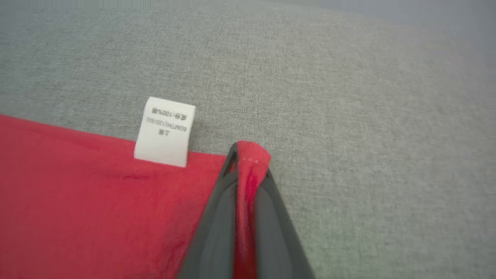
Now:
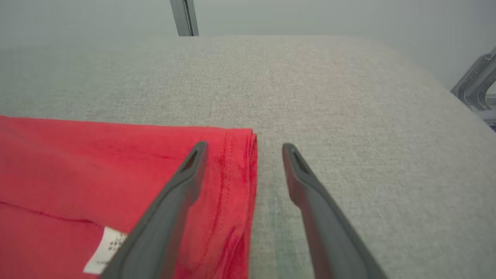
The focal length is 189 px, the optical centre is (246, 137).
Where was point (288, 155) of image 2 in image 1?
moved
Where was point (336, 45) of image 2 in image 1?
[437, 59]
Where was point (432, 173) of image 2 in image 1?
out of view
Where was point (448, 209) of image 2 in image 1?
out of view
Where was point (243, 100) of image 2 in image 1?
hidden
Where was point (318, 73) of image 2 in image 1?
[414, 139]
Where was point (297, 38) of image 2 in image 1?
[372, 29]
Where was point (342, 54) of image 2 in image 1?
[449, 84]
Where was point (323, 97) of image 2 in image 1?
[425, 214]
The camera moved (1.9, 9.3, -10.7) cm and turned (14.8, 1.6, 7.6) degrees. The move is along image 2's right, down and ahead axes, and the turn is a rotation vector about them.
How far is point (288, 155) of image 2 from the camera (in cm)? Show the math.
Same point in image 1: it moved, so can't triangulate
Estimated depth ≈ 9.6 cm
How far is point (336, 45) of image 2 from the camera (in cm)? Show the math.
Same point in image 1: (437, 59)
Lens distortion: too large to triangulate
Estimated depth ≈ 28.6 cm
